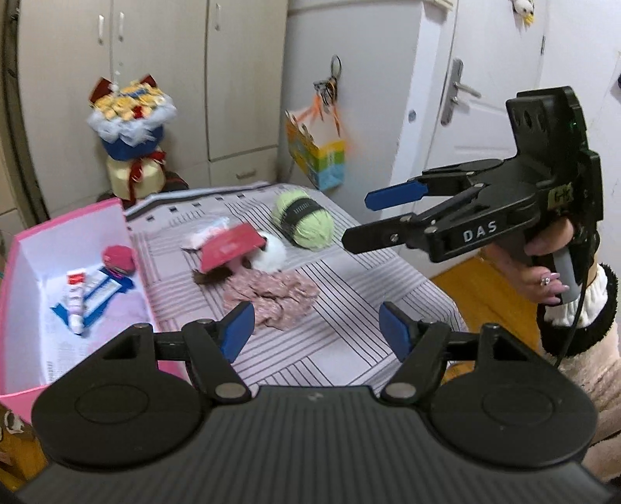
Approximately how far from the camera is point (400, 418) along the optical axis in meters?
0.048

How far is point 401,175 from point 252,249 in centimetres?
63.5

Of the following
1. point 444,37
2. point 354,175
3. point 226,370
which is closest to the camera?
point 226,370

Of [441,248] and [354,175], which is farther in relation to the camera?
[354,175]

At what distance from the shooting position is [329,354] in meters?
0.341

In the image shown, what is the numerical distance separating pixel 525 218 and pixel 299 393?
0.152 m

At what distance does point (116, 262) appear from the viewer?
0.358 m

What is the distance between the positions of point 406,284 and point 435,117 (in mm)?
585

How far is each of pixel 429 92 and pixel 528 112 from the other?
672 mm

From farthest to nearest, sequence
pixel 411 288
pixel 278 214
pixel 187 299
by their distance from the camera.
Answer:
1. pixel 278 214
2. pixel 411 288
3. pixel 187 299

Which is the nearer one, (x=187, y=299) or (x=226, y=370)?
(x=226, y=370)

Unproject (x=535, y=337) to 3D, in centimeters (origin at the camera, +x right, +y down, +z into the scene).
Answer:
(116.8, 51.9, 112.8)

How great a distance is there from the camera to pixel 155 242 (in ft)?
1.521

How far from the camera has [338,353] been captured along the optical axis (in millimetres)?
343

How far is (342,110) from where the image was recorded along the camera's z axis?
35.88 inches

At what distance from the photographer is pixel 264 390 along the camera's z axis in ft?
0.189

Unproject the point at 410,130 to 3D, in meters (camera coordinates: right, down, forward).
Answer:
(0.276, -0.312, 0.756)

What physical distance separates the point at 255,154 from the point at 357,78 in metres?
0.606

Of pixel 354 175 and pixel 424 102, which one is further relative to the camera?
pixel 354 175

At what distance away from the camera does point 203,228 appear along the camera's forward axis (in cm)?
51.2

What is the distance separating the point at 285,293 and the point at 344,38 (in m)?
0.862

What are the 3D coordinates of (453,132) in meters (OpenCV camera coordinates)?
(0.470, -0.359, 0.847)

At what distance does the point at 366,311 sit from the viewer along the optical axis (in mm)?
405
